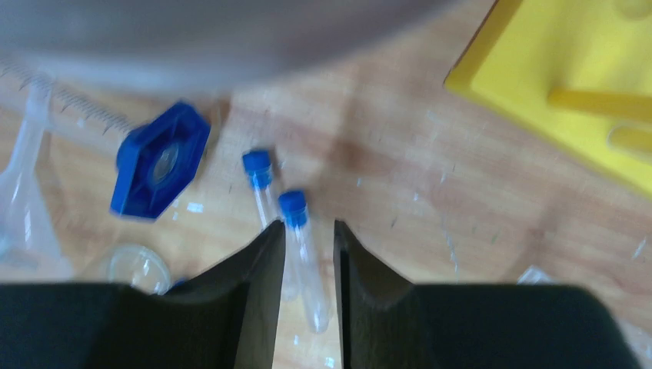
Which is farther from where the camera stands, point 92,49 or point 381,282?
point 92,49

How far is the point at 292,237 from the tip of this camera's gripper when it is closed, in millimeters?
31

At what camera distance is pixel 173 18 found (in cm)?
14.7

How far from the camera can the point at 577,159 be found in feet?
0.494

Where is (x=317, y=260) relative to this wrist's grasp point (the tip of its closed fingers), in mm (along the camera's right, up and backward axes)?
(3, -24, -33)

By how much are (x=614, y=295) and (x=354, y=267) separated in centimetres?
17.4

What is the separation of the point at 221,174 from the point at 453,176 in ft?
0.380

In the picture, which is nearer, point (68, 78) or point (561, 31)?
point (561, 31)

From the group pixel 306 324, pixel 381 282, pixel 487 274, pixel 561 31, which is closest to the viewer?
pixel 381 282

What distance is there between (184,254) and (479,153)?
0.166 m

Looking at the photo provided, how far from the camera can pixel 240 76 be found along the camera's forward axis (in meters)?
0.153

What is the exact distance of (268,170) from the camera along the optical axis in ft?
0.525

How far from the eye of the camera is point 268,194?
0.169 m

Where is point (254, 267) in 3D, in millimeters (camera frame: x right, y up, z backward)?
(-18, -23, -87)

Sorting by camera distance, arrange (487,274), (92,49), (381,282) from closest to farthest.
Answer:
(381,282), (92,49), (487,274)

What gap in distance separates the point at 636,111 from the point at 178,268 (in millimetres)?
211

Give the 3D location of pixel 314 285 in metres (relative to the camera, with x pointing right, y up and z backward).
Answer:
(-0.005, -0.058, -0.186)

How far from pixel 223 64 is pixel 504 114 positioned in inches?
5.04

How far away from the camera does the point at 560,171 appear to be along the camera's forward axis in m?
0.155

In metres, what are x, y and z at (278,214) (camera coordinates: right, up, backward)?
(-0.023, -0.017, -0.173)

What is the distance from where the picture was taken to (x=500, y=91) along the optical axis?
0.432 ft

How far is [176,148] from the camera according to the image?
143 millimetres

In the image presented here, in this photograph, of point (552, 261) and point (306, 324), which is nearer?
point (552, 261)

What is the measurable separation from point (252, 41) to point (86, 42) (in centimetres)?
8.0

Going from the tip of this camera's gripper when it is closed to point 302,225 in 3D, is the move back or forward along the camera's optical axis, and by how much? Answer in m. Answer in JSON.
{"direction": "forward", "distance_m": 0.020}

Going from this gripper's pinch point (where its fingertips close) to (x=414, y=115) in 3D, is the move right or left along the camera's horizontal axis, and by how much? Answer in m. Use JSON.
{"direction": "right", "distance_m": 0.048}

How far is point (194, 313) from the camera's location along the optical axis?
0.148 ft
